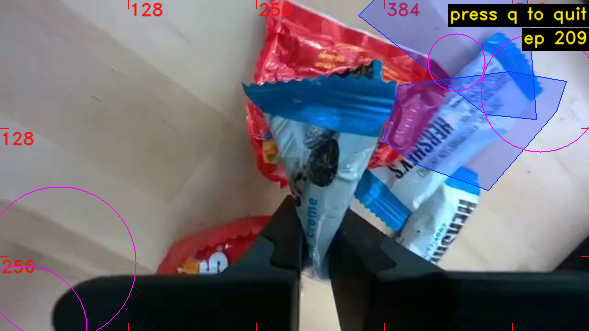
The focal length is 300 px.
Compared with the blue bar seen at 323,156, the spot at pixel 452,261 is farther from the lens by 0.11 meters.
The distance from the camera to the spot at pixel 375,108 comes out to 0.06 meters.
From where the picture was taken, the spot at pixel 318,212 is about 0.07 meters away.
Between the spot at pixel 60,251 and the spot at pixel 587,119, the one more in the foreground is the spot at pixel 60,251.
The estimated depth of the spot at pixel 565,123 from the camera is 0.16 meters.
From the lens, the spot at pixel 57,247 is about 0.12 meters away.
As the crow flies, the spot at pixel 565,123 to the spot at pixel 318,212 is 0.17 meters.
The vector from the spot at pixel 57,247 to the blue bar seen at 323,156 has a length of 0.12 meters.
